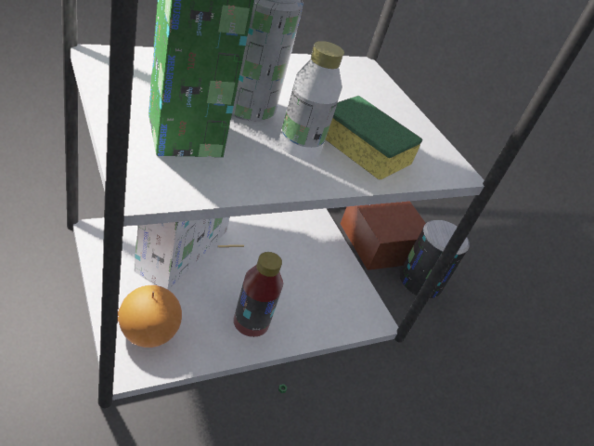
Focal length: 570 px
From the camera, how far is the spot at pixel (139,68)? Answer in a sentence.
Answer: The camera sees the spot at pixel (139,68) at a depth of 653 mm.
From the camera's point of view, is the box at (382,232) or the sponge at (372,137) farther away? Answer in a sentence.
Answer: For the sponge at (372,137) versus the box at (382,232), the deeper object is the box.
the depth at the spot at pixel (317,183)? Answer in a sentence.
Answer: In camera coordinates, the spot at pixel (317,183) has a depth of 573 mm.
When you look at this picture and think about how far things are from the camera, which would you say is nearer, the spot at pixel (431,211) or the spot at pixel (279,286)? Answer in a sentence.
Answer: When the spot at pixel (431,211) and the spot at pixel (279,286) are compared by distance to the camera, the closer is the spot at pixel (279,286).
